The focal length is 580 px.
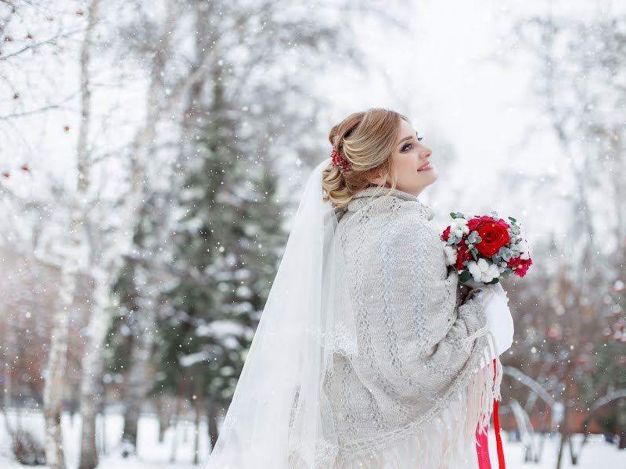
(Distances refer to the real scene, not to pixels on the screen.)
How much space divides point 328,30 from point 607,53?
2224 millimetres

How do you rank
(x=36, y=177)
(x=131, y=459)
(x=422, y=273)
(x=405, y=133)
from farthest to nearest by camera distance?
(x=131, y=459) → (x=36, y=177) → (x=405, y=133) → (x=422, y=273)

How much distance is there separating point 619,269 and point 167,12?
3984mm

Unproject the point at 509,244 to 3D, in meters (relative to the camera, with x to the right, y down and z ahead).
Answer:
(0.53, 0.03, 1.56)

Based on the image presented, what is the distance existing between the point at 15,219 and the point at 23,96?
916mm

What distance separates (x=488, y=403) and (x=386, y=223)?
0.56m

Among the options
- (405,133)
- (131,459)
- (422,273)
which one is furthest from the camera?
(131,459)

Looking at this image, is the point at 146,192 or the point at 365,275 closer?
the point at 365,275

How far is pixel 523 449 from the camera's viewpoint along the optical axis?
492cm

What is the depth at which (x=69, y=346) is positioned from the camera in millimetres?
5203

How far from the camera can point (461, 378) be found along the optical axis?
4.87ft

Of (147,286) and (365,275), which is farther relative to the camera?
(147,286)

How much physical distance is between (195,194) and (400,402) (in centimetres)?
455

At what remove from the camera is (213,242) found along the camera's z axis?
19.3 feet

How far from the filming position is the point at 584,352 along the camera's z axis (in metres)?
4.52

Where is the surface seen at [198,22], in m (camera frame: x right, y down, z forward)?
(-0.95, -1.77, 4.83)

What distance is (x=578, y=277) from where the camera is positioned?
15.0ft

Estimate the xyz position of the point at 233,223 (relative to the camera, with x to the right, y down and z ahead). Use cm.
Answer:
(-80, -11, 587)

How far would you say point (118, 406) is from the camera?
553 cm

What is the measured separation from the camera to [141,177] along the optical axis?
454 centimetres

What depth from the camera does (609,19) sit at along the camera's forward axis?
14.0ft

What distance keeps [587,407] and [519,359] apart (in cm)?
82

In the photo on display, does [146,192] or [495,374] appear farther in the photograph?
[146,192]
